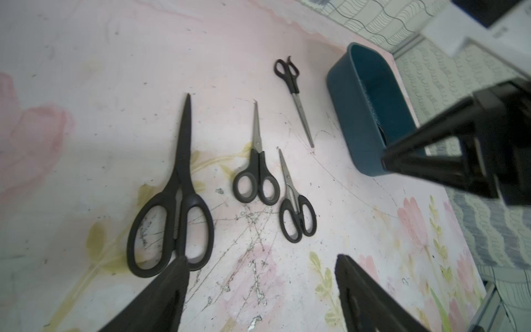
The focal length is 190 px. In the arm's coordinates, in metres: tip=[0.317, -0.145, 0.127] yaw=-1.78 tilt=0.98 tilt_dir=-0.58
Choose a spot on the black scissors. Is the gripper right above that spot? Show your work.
Black scissors: pixel (163, 199)
Where the gripper would land: (210, 259)
Offset right in the image: about -0.051 m
Offset up in the image: about 0.046 m
Image right, in the arm's axes = (cos(yaw), sin(yaw)) = (cos(-1.78), sin(-1.78)) = (-0.208, -0.978)
Image up, in the arm's axes = (-sin(yaw), cos(yaw)) = (0.978, -0.208)
Move = offset right * image right + offset up * image up = -0.051 * (-0.208, -0.978) + 0.046 * (0.978, -0.208) = (0.056, 0.040) m
Target = tip + move = (0.317, -0.145) + (0.056, 0.040) = (0.373, -0.105) m
Distance to move = sqrt(0.056^2 + 0.040^2) = 0.069 m
Lined up (within 0.02 m)? 0.069 >= 0.02, so no
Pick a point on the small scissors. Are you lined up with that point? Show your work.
Small scissors: pixel (301, 201)
Where the gripper would land: (210, 259)
Offset right in the image: about 0.117 m
Offset up in the image: about 0.065 m
Image right, in the arm's axes = (cos(yaw), sin(yaw)) = (cos(-1.78), sin(-1.78)) = (-0.208, -0.978)
Image up, in the arm's axes = (-sin(yaw), cos(yaw)) = (0.978, -0.208)
Move = offset right * image right + offset up * image up = 0.117 * (-0.208, -0.978) + 0.065 * (0.978, -0.208) = (0.039, -0.128) m
Target = tip + move = (0.317, -0.145) + (0.039, -0.128) = (0.356, -0.273) m
Distance to move = sqrt(0.039^2 + (-0.128)^2) = 0.134 m
Lined up (within 0.02 m)? 0.134 >= 0.02, so no
